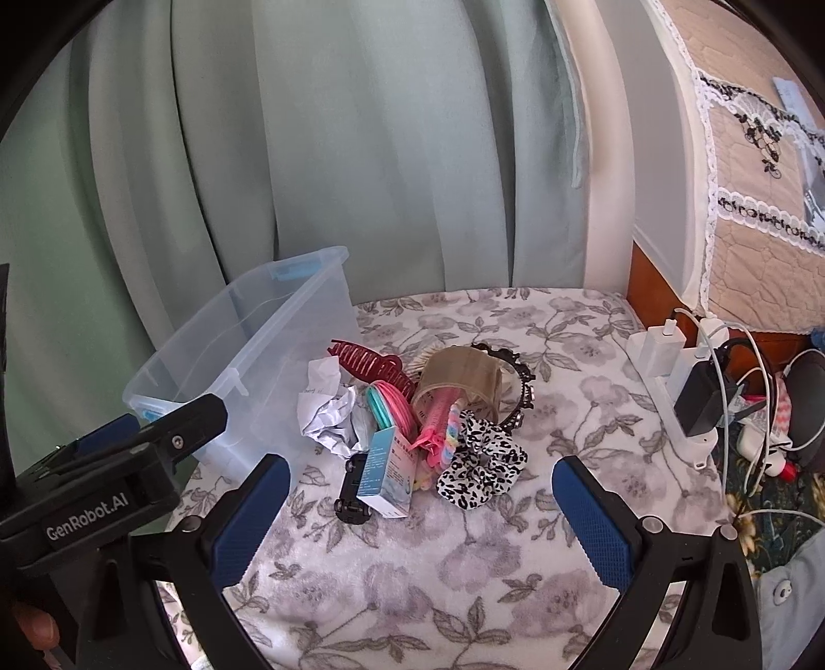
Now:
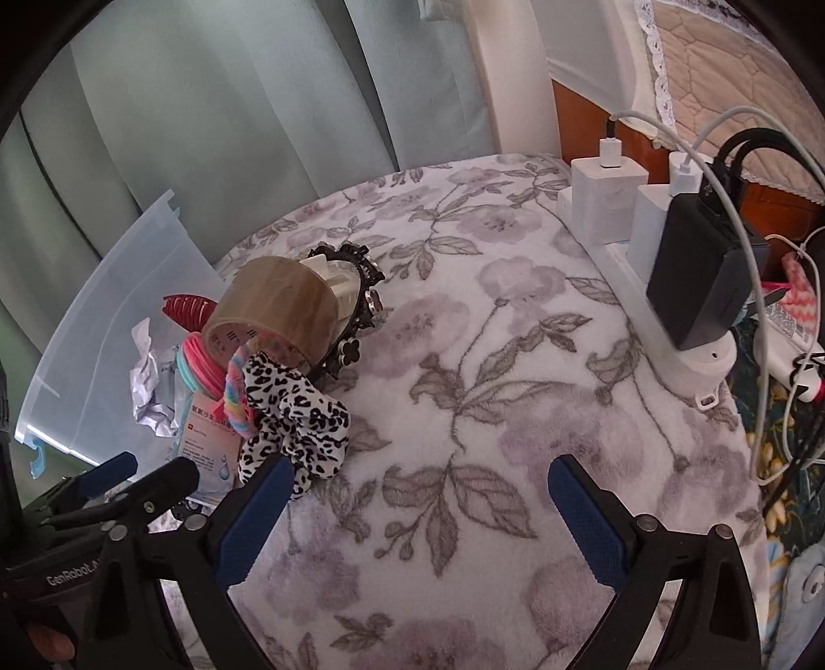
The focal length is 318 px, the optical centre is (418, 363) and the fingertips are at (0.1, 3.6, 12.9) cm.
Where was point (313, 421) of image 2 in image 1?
[507, 457]
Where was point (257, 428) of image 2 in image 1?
[453, 458]
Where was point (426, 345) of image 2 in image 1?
[553, 424]
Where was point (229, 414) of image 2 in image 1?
[447, 447]
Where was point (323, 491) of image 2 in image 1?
[494, 503]
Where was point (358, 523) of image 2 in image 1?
[520, 521]
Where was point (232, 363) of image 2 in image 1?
[453, 413]
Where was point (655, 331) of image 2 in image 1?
[675, 427]
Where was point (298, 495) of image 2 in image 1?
[479, 504]
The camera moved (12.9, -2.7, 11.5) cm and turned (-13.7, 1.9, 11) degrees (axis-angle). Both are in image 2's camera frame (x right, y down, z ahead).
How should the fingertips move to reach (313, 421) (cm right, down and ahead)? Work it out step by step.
In image 1: (507, 457)
Lens distortion: too large to triangulate
Depth ~ 15.4 cm
Right of the camera ~ -5.3 cm
Down from the camera ~ 3.0 cm
From the fingertips = (right, down, depth) - fingertips = (-5.3, 3.0, 15.4) - (0.1, 3.6, 12.9) = (-5.4, -0.6, 2.5) cm
Between the fingers? no
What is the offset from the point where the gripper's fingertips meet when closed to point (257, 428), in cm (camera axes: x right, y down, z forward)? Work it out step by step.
In image 1: (453, 458)
Lens distortion: too large to triangulate
Depth ~ 16.3 cm
Right of the camera ~ -9.2 cm
Down from the camera ~ 3.8 cm
From the fingertips = (right, down, depth) - fingertips = (-9.2, 3.8, 16.3) - (0.1, 3.6, 12.9) = (-9.3, 0.2, 3.4) cm
Between the fingers? no
